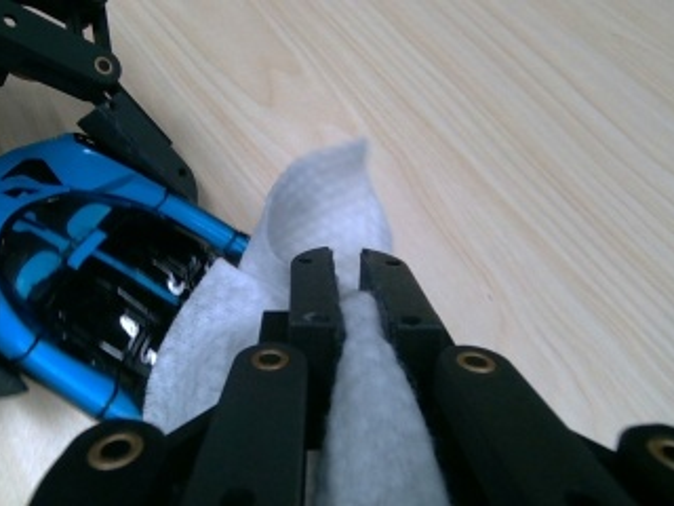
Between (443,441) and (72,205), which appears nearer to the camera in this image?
(443,441)

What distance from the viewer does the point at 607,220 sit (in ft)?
0.623

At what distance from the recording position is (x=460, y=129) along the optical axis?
19.9cm

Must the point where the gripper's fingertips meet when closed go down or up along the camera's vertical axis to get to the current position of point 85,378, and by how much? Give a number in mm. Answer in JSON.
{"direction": "down", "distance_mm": 22}

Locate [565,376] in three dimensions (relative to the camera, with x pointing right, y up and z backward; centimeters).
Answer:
(7.4, -4.0, -15.6)

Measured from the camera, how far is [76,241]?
0.118 m

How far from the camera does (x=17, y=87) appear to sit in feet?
0.557

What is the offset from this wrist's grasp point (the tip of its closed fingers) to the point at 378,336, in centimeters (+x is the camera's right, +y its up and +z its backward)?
(0.8, -0.6, 3.0)

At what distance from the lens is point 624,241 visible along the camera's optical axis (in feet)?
0.612

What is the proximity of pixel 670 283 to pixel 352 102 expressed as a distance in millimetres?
141

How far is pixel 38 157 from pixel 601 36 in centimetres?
26.6

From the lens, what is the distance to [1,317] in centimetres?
10.6

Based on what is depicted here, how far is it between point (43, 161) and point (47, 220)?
2.1 centimetres

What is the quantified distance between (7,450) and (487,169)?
19.0 cm

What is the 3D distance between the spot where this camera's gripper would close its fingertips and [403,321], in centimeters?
3.5

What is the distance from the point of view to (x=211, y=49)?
19.6 centimetres

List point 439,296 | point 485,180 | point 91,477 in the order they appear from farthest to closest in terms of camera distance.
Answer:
point 485,180
point 439,296
point 91,477

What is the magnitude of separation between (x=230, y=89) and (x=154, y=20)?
2.12 inches

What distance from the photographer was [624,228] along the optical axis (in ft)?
0.622

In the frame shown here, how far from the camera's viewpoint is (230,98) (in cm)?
18.6

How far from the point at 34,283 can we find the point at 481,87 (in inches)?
7.66

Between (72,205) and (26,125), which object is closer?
(72,205)

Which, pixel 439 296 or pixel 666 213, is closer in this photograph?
pixel 439 296

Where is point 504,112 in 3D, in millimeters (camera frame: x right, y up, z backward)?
(73, 62, -208)

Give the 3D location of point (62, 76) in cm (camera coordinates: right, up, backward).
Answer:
(-7.5, 4.8, -11.9)

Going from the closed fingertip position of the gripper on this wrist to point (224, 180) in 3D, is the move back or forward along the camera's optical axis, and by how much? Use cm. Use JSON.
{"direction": "forward", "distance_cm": 5.5}

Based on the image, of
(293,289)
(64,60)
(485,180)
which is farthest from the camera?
(485,180)
